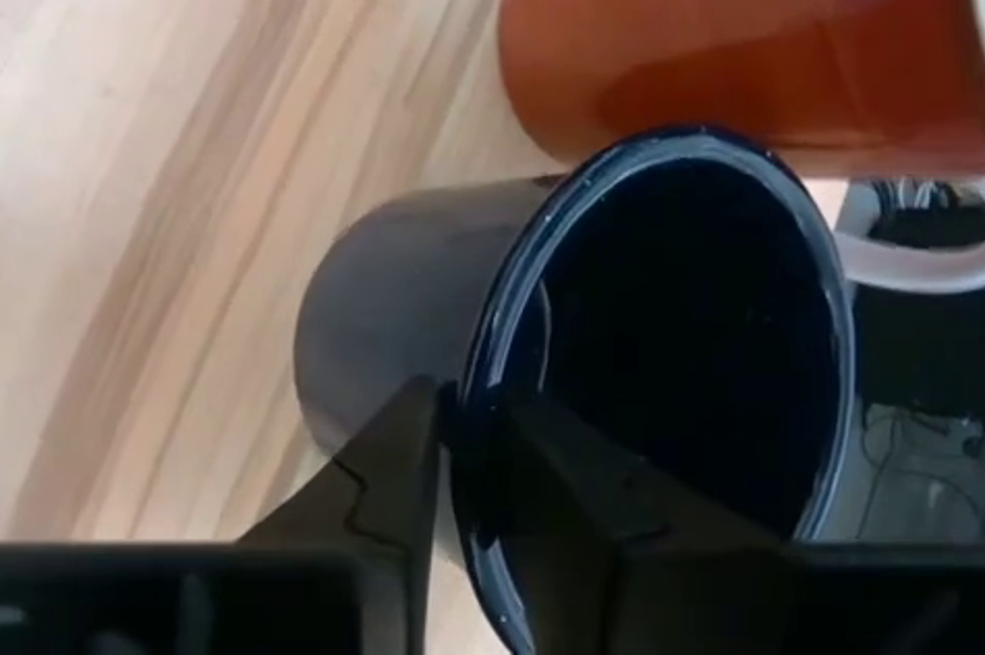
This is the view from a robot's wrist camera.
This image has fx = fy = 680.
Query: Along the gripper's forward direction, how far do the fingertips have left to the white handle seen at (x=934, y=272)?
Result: 2.7 in forward.
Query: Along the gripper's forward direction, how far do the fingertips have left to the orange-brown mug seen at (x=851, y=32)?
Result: 1.2 in forward.
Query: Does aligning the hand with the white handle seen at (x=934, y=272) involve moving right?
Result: yep
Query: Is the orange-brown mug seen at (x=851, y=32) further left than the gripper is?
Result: nope
